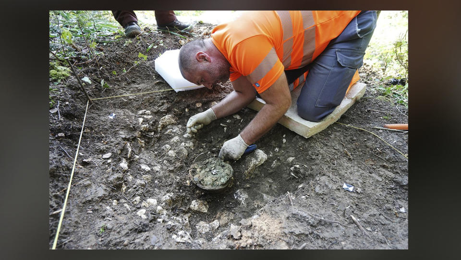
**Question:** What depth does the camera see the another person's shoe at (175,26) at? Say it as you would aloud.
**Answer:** seven feet

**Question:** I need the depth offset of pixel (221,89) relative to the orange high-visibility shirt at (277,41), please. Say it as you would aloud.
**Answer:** two feet

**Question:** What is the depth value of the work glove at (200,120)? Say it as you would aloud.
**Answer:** six feet

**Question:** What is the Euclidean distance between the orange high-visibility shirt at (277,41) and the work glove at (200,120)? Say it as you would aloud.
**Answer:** two feet

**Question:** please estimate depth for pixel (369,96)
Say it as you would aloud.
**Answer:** six feet

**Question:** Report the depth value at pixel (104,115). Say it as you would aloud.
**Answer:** five feet

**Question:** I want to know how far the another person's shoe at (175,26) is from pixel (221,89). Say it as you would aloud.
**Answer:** two feet

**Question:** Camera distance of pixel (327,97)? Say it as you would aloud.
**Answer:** five feet

